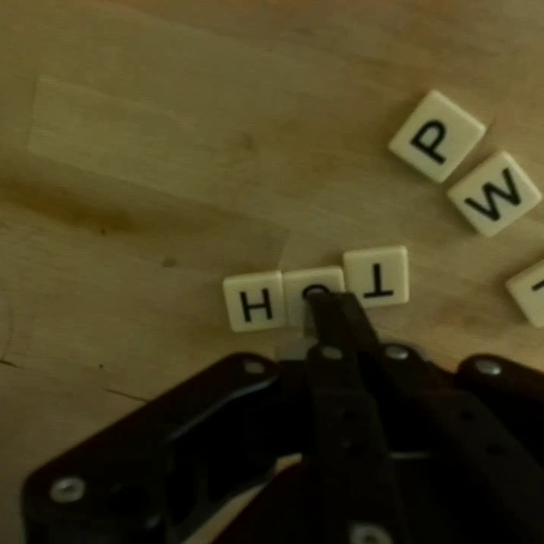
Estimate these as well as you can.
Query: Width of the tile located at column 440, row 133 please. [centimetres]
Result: Looks like 1.9 centimeters.
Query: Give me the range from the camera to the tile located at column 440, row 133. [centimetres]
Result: About 14.9 centimeters from the camera.
